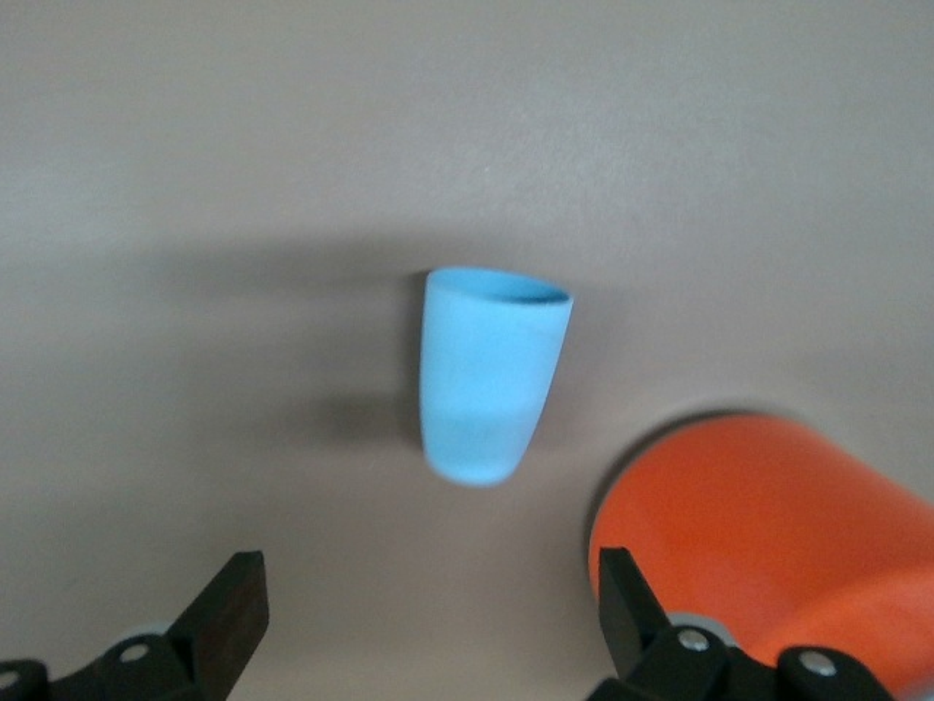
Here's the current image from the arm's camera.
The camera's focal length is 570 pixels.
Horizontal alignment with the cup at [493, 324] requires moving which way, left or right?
right
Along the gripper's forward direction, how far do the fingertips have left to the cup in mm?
121
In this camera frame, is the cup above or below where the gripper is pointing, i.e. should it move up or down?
up
